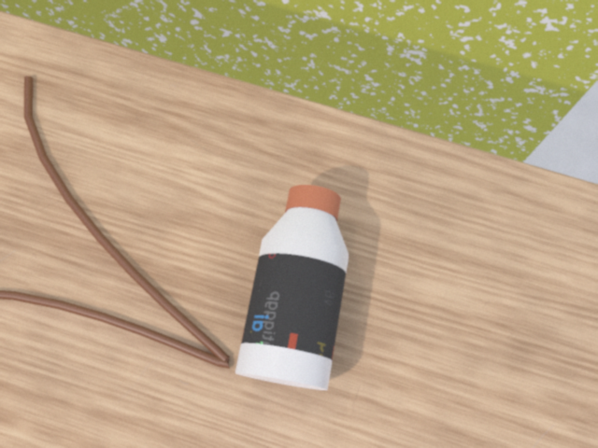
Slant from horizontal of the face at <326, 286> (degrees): 38
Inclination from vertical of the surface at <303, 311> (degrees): 78
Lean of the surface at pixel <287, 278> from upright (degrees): 77
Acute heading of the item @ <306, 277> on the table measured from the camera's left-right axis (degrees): 80
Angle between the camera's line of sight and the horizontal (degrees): 73
